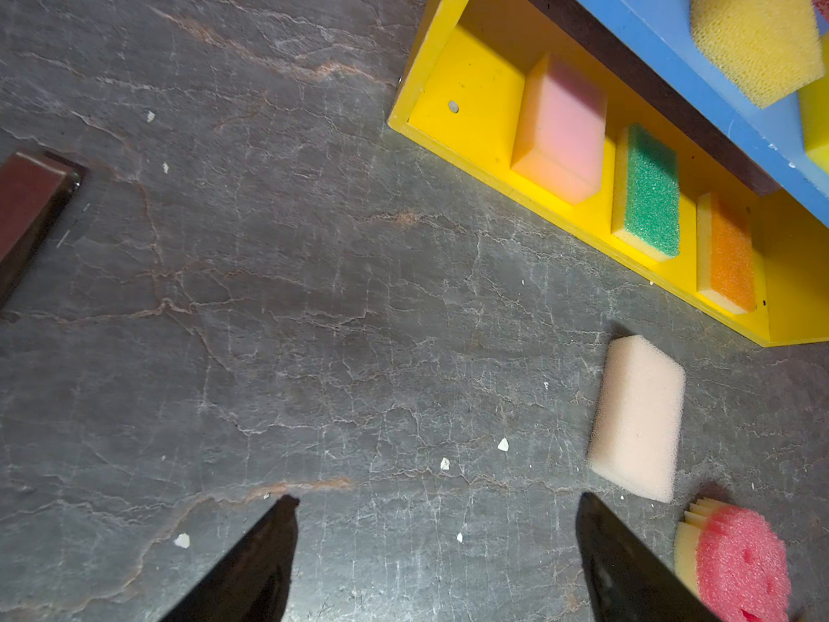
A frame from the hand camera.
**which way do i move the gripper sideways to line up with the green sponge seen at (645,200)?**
Right

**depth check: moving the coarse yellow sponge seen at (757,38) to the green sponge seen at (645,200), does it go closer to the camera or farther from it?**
Farther

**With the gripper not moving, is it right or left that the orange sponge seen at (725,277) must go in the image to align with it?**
Left

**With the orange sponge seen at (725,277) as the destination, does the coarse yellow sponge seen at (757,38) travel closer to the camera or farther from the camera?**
Farther

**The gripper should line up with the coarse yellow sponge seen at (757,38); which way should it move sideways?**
Right

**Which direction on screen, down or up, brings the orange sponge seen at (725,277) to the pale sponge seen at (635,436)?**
Down

